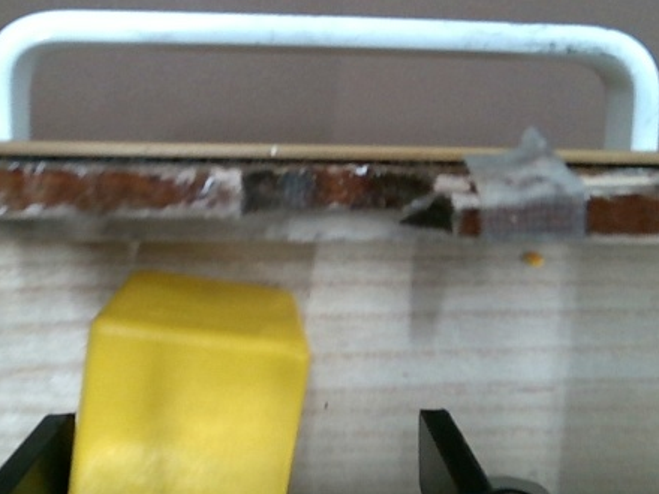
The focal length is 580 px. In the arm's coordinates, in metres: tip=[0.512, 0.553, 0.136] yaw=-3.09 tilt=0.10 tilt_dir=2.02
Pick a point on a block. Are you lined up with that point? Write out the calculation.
Block: at (190, 403)
Spot straight below the gripper: (248, 422)
Gap right in the image ≈ -0.012 m
Gap up in the image ≈ 0.024 m
Image right, in the arm's axes = (cos(yaw), sin(yaw)) = (cos(-3.09), sin(-3.09)) = (-0.999, -0.052)
Image up, in the arm's axes = (-sin(yaw), cos(yaw)) = (0.052, -0.999)
Move = gap right × image right + gap up × image up = -0.012 × (-0.999, -0.052) + 0.024 × (0.052, -0.999) = (0.013, -0.023) m
New position = tip + move = (0.512, 0.553) + (0.013, -0.023) = (0.525, 0.530) m
Length of the move = √(0.013² + (-0.023)²) = 0.026 m
Lined up (within 0.02 m)? 0.026 ≥ 0.02, so no
